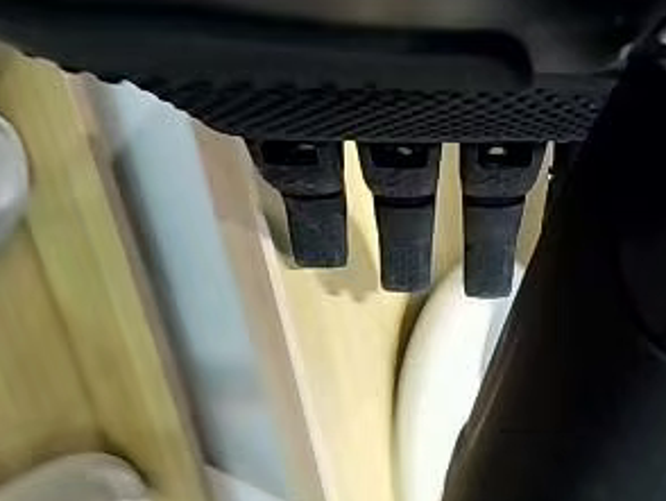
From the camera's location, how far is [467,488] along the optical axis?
0.08 meters

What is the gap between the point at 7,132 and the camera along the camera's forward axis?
1.656ft

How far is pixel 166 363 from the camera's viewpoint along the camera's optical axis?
1.951 ft

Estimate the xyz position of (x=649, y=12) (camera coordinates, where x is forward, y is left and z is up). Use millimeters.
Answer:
(52, -25, 19)

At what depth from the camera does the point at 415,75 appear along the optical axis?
0.07 meters

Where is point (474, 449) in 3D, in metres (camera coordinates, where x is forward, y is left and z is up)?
(0.076, -0.016, -0.023)

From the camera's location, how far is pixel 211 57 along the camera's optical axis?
0.07 metres

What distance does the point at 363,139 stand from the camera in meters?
0.10

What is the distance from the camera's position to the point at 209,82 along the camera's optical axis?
0.08m

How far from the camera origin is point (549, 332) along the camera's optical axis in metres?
0.06

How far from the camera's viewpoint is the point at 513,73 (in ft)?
0.20

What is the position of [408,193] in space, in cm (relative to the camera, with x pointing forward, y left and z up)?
(15.5, -1.7, 1.3)

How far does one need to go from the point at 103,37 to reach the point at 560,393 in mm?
52
